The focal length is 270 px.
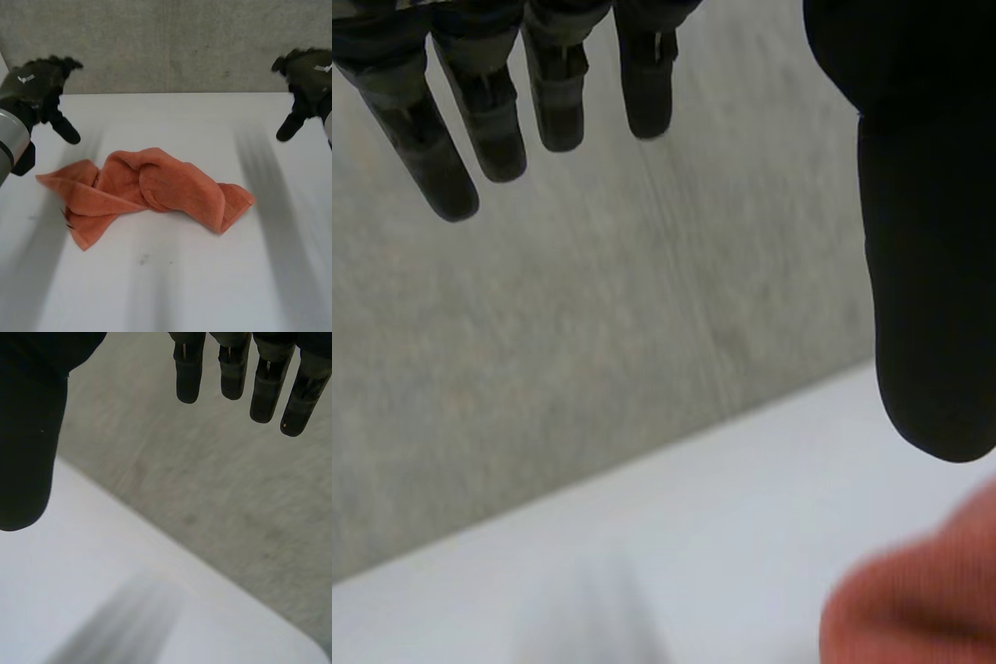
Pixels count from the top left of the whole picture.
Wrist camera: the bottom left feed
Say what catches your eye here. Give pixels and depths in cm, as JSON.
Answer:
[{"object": "bare table", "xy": [98, 609], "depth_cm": 40.7}]

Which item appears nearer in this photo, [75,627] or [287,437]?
[75,627]

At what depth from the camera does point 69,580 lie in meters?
0.423

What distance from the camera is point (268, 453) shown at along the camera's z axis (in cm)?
60.2

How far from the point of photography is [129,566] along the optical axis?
0.519 m

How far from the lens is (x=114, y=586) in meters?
0.458

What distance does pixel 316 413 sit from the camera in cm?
55.6

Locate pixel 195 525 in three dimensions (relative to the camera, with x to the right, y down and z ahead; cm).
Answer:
(7.4, 7.0, 68.5)

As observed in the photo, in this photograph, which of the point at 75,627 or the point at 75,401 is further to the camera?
the point at 75,401

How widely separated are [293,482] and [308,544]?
147 millimetres

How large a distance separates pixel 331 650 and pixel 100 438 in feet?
2.545

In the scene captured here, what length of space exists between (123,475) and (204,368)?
0.329 metres

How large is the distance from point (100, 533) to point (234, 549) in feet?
1.062

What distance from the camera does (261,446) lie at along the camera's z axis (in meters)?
0.604

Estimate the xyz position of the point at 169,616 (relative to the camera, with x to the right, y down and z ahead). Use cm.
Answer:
(0.6, 19.9, 45.7)

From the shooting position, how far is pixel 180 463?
671 mm

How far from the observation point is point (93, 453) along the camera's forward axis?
0.744m

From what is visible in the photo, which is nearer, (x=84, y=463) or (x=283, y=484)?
(x=283, y=484)
